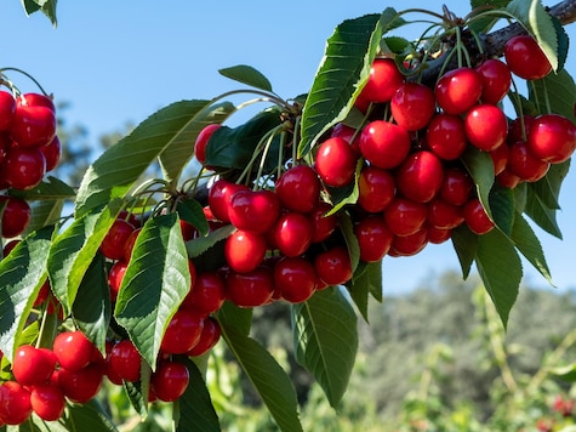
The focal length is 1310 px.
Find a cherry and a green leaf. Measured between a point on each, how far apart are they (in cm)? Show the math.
Cherry: at (385, 143), depth ≈ 56.4 cm
Green leaf: at (153, 284), depth ≈ 56.1 cm
Offset in the image plane ≈ 11.7 cm
Depth offset = 56.4 - 56.1 = 0.3 cm
Distance = √(offset in the image plane² + depth offset²) = √(11.7² + 0.3²) = 11.7 cm
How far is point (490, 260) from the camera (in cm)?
63.5
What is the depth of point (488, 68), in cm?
57.3
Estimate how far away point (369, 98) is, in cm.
58.1
